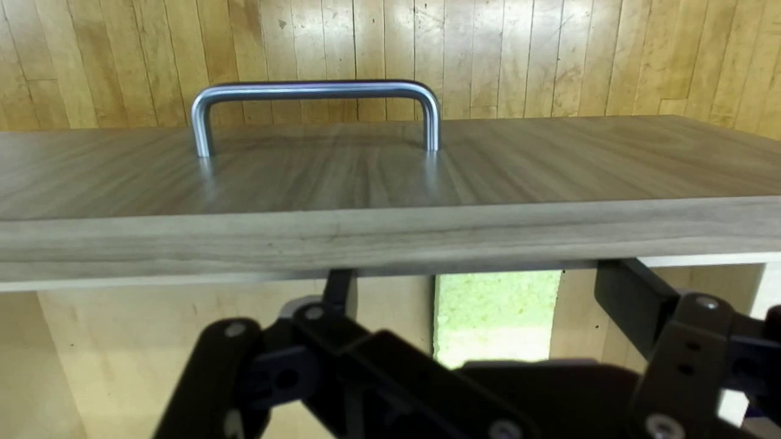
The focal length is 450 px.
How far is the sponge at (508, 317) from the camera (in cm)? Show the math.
Real span ≈ 6.8 cm
Edges: (433, 321), (553, 316)
Apparent span = √((553 - 433)² + (321 - 316)²) = 120 px
Depth = focal length × real span / apparent span = 450 × 6.8 / 120 = 25.5 cm
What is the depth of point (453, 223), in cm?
14.1
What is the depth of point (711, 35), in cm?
89.9
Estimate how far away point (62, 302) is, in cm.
25.8
